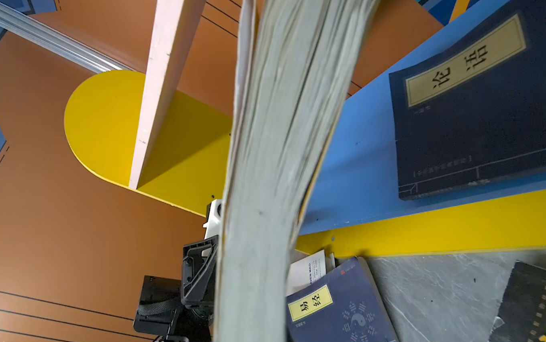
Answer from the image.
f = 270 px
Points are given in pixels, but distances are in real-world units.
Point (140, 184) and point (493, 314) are 493 millimetres apart.
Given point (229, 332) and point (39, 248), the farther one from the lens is point (39, 248).
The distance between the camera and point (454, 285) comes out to 356 millimetres.
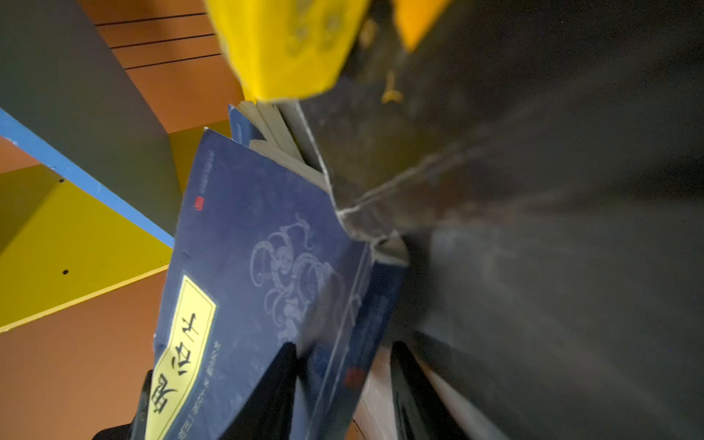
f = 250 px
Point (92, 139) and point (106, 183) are 34 millimetres apart.
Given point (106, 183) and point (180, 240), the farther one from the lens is point (106, 183).
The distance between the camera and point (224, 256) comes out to 122 millimetres.
